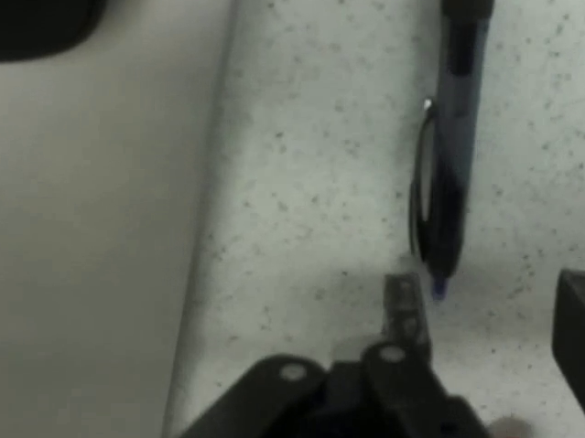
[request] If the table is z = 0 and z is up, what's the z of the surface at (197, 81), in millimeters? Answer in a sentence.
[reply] Its height is 16 mm.
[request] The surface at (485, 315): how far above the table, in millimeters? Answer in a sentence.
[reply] Its height is 0 mm.
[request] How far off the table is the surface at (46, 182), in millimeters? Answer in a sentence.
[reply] It's 17 mm up.
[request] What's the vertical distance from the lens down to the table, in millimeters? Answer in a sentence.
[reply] The camera is at 154 mm.
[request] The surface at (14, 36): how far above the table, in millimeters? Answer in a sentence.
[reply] Its height is 31 mm.
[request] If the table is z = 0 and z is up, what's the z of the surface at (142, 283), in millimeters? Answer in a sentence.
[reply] It's 15 mm up.
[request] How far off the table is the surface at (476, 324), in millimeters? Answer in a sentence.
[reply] Its height is 0 mm.
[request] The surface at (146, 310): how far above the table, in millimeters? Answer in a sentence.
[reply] It's 15 mm up.
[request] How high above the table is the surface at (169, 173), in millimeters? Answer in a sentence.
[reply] It's 15 mm up.
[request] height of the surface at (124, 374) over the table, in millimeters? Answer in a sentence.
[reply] It's 15 mm up.
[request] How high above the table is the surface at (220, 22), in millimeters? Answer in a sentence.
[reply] Its height is 18 mm.
